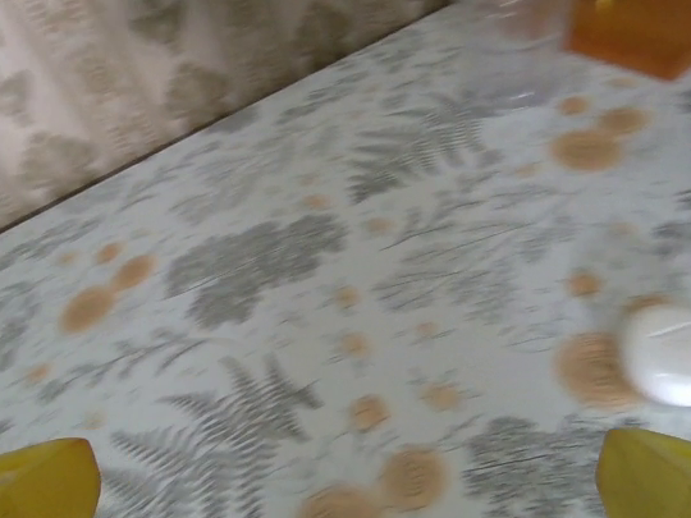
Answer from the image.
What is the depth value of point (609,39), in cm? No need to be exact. 41 cm
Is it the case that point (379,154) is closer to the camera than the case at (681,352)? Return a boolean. False
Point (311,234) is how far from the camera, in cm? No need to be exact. 35 cm
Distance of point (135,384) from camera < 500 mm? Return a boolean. True
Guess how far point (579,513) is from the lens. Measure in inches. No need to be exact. 8 in
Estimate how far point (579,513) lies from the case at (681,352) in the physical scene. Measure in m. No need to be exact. 0.08 m
